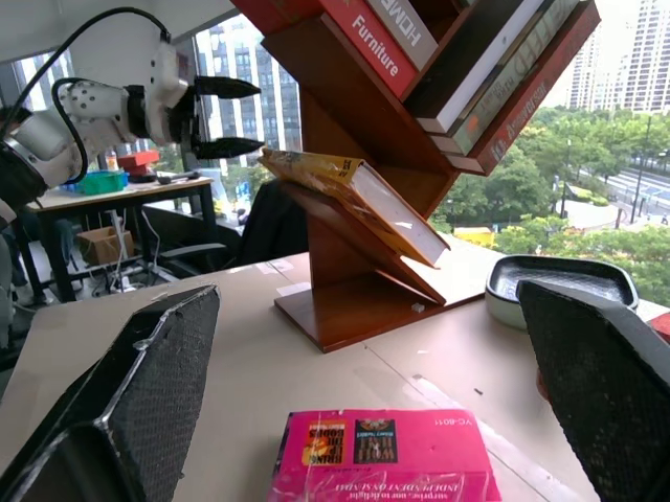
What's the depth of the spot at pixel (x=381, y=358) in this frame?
44.1 cm
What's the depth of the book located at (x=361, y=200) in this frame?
36.0 cm
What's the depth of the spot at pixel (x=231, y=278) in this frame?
68.8 cm
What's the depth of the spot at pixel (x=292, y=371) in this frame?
42.9 cm
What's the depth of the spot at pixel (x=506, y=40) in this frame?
40.7 cm
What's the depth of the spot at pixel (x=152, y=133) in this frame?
42.5 cm
